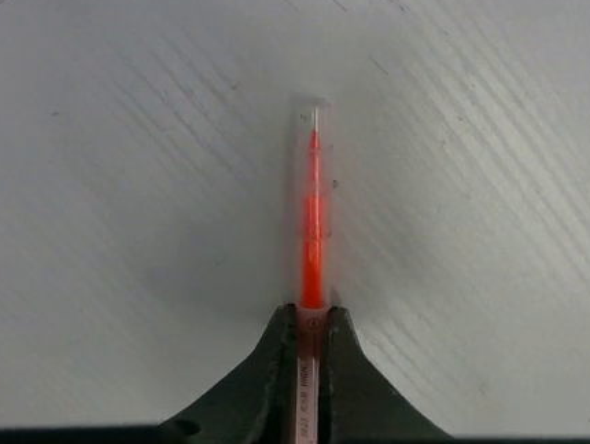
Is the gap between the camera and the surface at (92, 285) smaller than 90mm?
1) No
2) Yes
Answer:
1
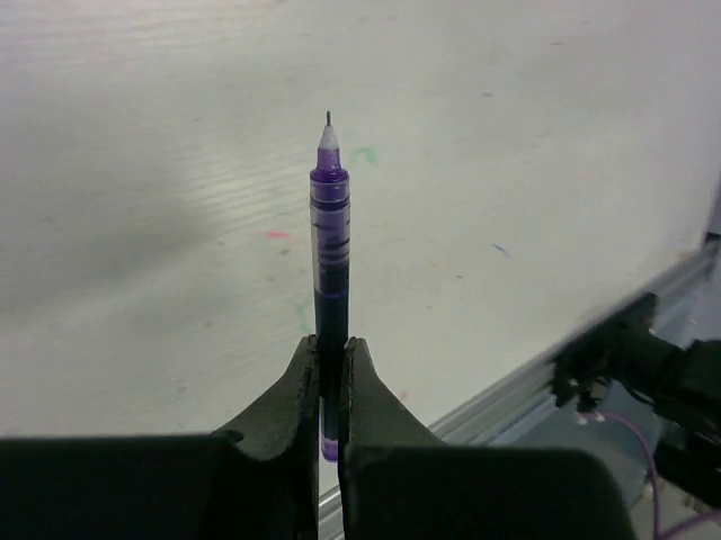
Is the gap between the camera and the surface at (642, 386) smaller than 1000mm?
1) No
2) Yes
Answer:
2
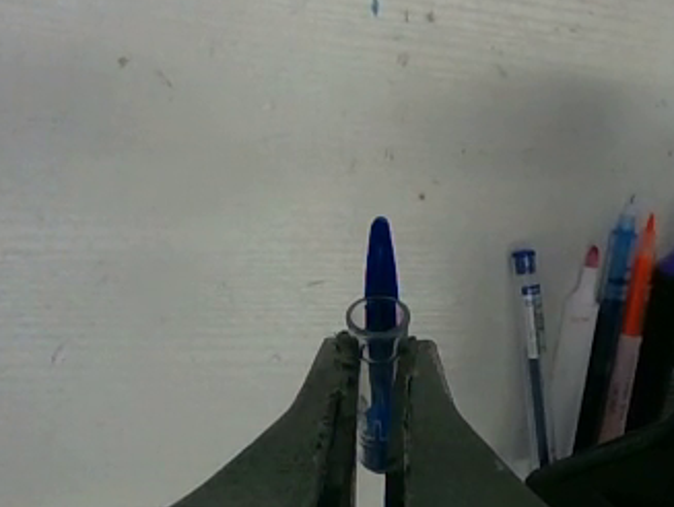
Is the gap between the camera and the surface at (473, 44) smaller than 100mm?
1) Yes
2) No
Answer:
2
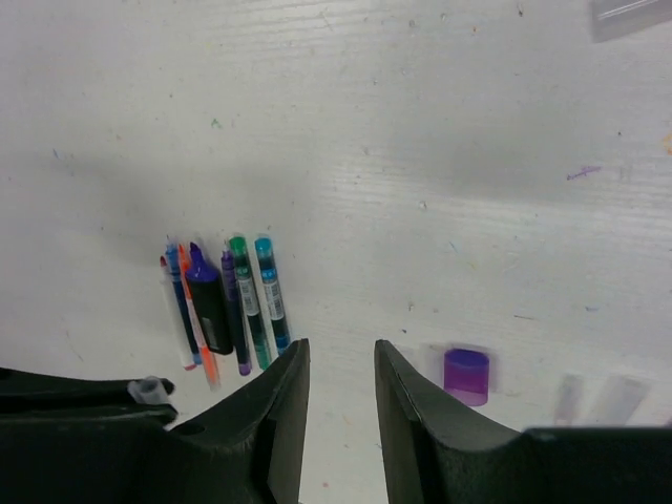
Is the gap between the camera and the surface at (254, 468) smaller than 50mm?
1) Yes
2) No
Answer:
2
